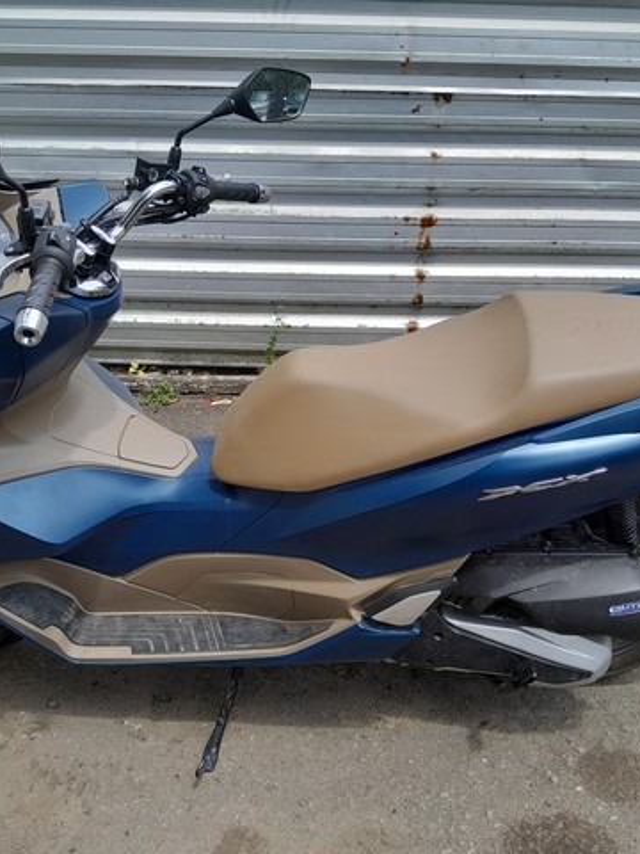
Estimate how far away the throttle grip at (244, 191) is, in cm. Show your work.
Edge pixels: (211, 190), (270, 194)
True size ≈ 10.7 cm
Size in pixels = sqrt((270 - 211)^2 + (194 - 190)^2) = 59 px
Focal length ≈ 850 px
Depth = focal length * true size / size in pixels = 850 * 10.7 / 59 = 154.2 cm
